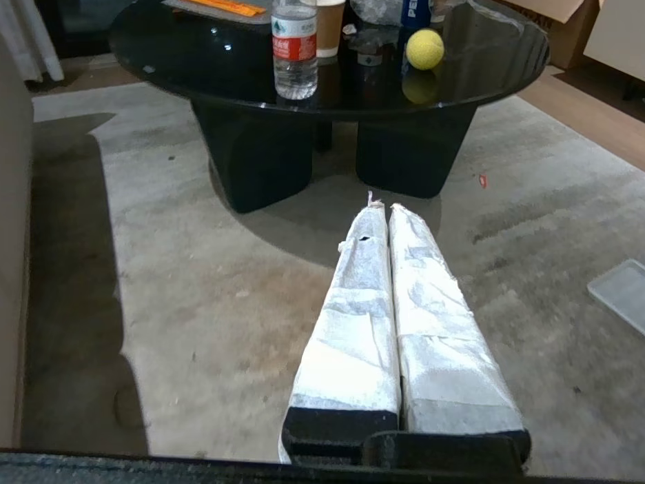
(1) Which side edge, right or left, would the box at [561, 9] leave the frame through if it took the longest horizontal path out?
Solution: left
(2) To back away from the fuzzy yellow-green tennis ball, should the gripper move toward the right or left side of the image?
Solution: left
